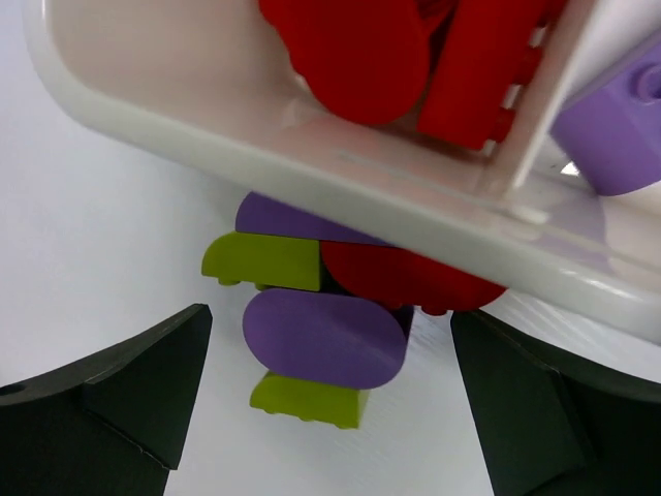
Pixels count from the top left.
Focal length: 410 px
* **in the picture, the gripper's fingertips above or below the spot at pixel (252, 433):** above
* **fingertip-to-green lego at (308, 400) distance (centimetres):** 4.0
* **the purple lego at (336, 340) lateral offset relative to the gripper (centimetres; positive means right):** +0.2
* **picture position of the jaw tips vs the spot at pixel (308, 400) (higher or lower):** higher
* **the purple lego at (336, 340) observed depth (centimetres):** 14.7
